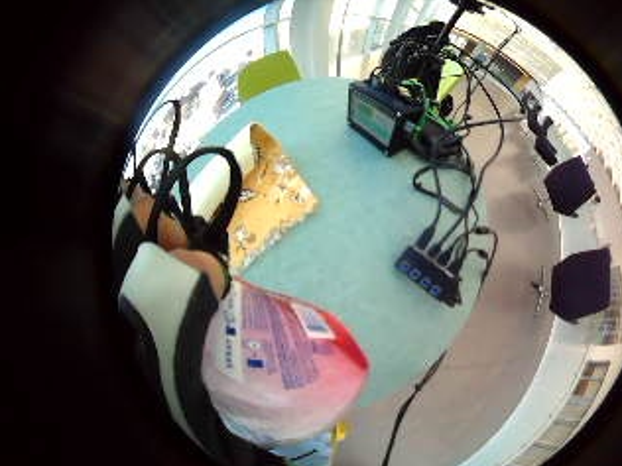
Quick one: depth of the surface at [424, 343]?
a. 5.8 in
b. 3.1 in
a. 5.8 in
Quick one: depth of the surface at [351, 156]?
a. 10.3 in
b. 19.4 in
a. 10.3 in
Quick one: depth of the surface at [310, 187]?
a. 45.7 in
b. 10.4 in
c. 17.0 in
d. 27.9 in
b. 10.4 in
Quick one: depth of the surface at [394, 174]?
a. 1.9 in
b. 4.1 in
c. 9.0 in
c. 9.0 in
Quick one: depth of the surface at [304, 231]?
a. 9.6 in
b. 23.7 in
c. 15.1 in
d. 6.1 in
a. 9.6 in
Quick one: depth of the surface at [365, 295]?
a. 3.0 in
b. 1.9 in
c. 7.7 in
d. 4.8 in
c. 7.7 in
